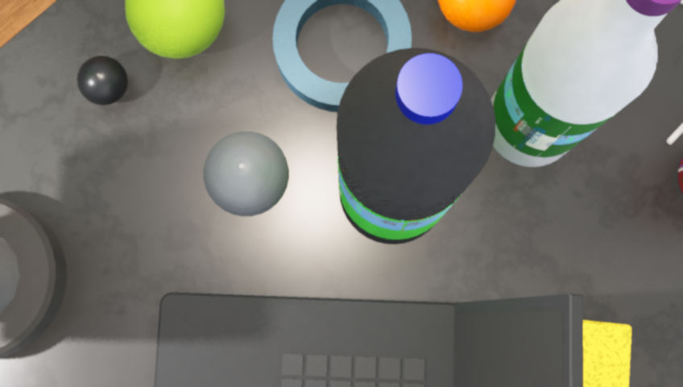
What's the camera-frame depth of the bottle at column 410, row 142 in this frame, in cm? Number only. 42.9
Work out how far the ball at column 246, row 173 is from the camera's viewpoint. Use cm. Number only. 64.1
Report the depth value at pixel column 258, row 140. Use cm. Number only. 65.5
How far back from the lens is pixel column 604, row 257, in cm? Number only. 69.6
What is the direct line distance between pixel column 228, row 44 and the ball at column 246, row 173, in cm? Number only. 14.1
